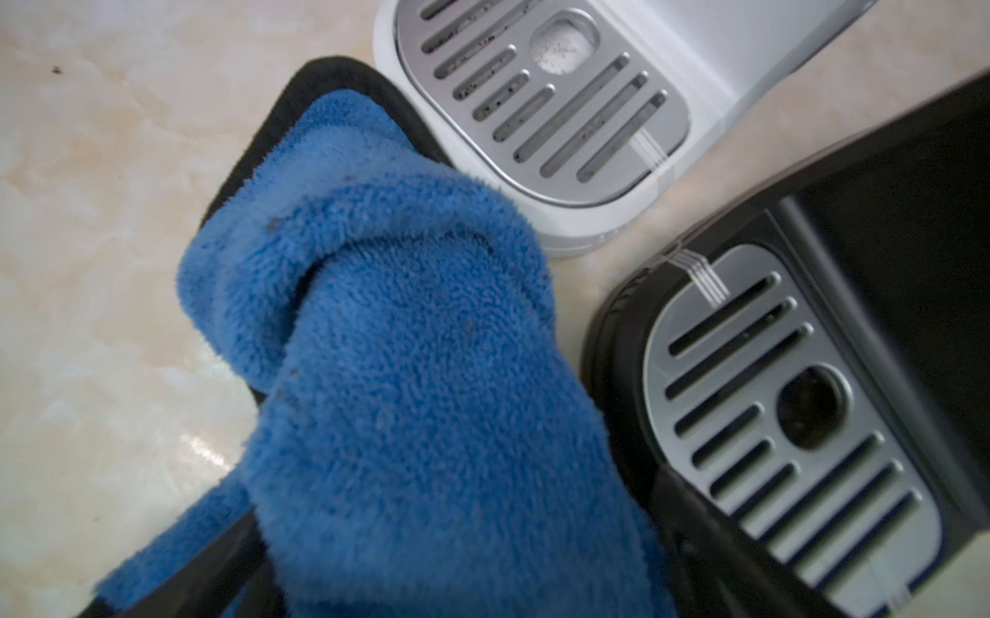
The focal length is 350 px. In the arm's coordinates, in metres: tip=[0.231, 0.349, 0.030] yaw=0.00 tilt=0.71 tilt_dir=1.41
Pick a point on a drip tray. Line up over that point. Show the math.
Drip tray: pixel (544, 88)
Where the gripper would land: (478, 475)
Offset right in the image ≈ 0.021 m
Offset up in the image ≈ 0.122 m
Image right, in the arm's axes = (cos(yaw), sin(yaw)) = (cos(0.00), sin(0.00)) = (1.000, 0.000)
Image up, in the arm's axes = (-sin(yaw), cos(yaw)) = (0.000, 1.000)
Move = offset right × image right + offset up × image up = 0.021 × (1.000, 0.000) + 0.122 × (0.000, 1.000) = (0.021, 0.122) m
Target = tip + move = (0.231, 0.349) + (0.021, 0.122) = (0.252, 0.471) m
Length of the move = √(0.021² + 0.122²) = 0.124 m
Lined up before moving (within 0.02 m)? 0.124 ≥ 0.02, so no
